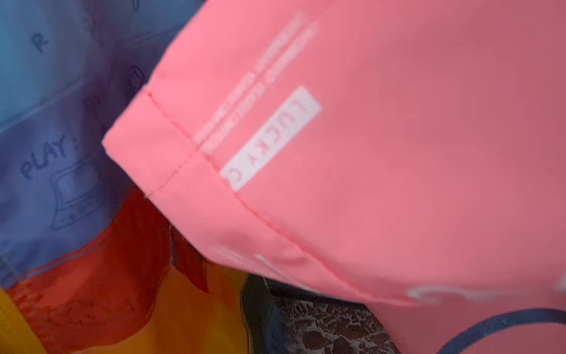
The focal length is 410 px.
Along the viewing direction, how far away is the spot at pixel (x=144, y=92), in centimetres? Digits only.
11.6
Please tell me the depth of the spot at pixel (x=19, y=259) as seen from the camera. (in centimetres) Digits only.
14.1
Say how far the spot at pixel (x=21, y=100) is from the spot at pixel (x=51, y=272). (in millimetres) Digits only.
65
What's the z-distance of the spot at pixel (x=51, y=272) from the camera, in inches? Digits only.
5.9
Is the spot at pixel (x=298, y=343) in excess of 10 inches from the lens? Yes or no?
yes
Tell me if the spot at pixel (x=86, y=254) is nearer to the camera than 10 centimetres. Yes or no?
no
